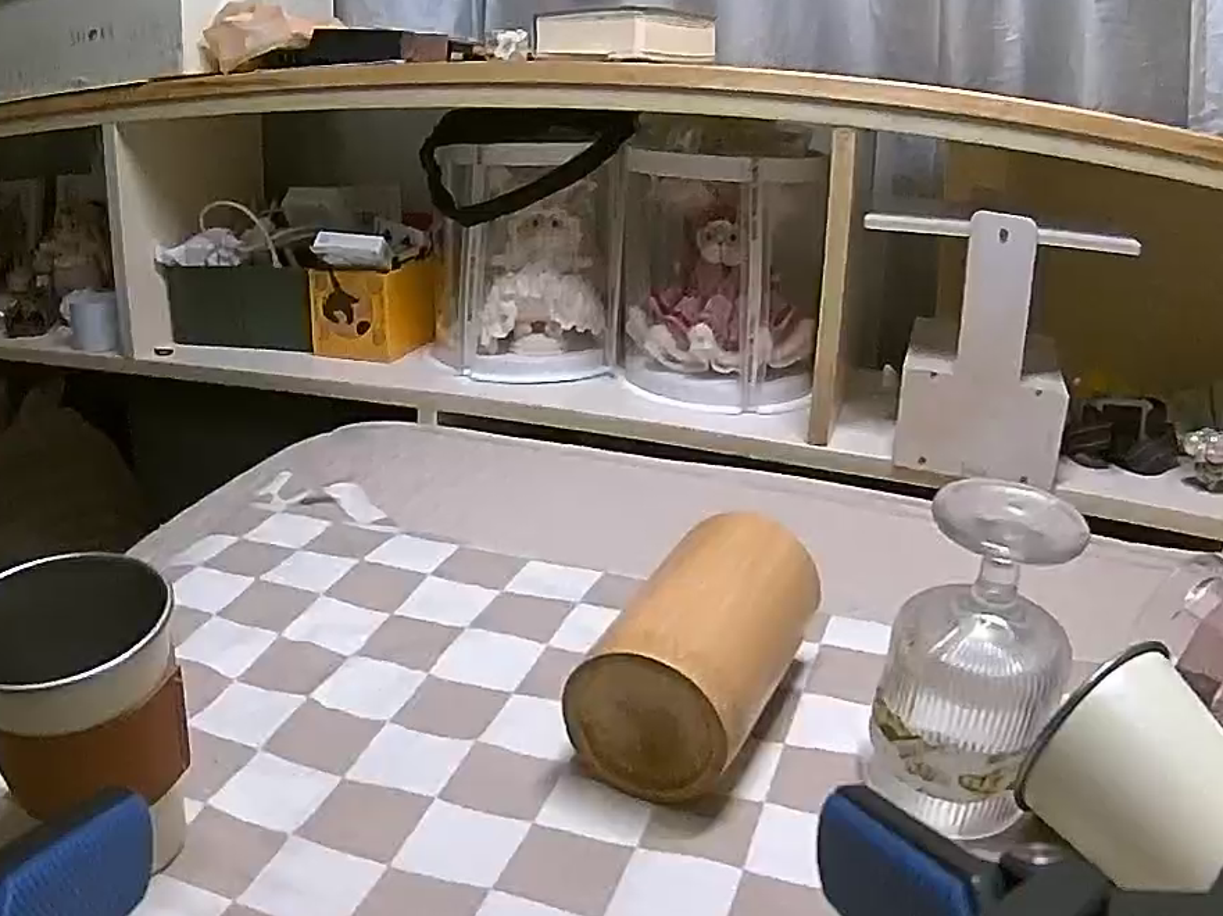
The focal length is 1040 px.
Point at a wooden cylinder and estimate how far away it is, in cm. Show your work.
Pixel: (667, 700)
Endpoints: (622, 613), (770, 696)
Size in the image = √((770 − 622)² + (696 − 613)²) = 170 px
Real size ≈ 6.5 cm
Distance = focal length × real size / size in the image = 1040 × 6.5 / 170 = 39.8 cm
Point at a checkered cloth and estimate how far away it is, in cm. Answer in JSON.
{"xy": [397, 881], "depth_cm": 34.8}
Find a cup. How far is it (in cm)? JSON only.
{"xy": [89, 687], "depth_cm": 29.3}
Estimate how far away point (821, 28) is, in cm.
91.0
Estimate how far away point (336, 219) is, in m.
1.02
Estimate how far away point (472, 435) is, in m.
0.83
